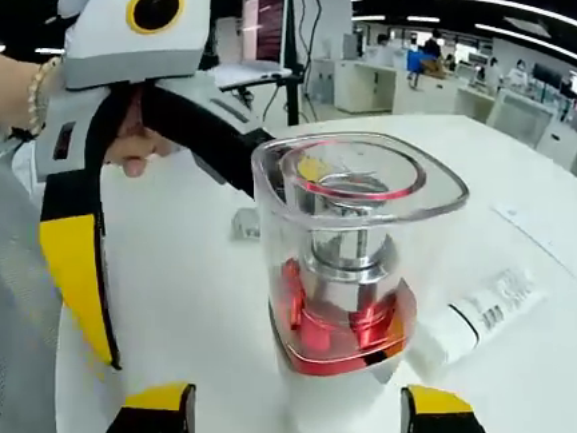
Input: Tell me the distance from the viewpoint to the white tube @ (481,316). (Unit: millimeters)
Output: In this image, the depth of the white tube @ (481,316) is roughly 167 mm.
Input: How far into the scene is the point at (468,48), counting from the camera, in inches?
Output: From where the picture was taken, the point at (468,48) is about 151.3 in away.
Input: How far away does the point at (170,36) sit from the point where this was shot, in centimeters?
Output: The point at (170,36) lies at roughly 11.6 cm from the camera.
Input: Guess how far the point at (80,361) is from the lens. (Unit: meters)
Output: The distance from the camera to the point at (80,361) is 0.175 m.
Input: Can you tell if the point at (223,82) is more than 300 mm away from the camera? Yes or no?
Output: yes
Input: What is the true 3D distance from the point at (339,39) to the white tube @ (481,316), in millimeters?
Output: The estimated distance from the white tube @ (481,316) to the point at (339,39) is 4836 mm.
